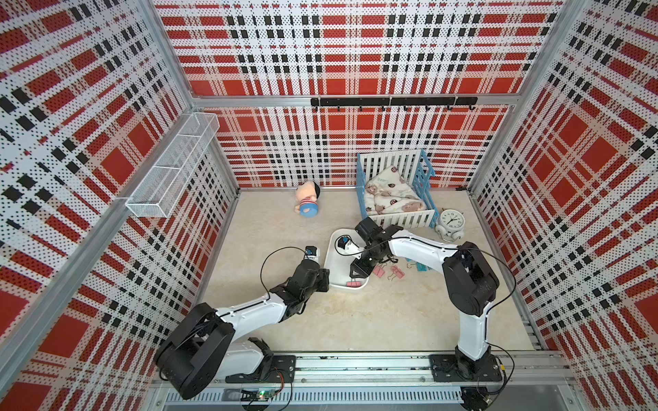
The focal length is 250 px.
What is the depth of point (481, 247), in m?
0.530
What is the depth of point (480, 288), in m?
0.512
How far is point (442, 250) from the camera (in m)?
0.555
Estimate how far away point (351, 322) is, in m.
0.845
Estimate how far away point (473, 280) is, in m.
0.524
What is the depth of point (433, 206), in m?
1.047
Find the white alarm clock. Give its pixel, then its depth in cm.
(451, 224), 104.7 cm
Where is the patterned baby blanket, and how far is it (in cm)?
(387, 192), 119.2 cm
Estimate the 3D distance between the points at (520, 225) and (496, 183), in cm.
23.6
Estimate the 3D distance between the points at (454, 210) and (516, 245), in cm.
26.2
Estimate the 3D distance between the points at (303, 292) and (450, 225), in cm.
68.2
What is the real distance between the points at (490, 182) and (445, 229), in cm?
35.2
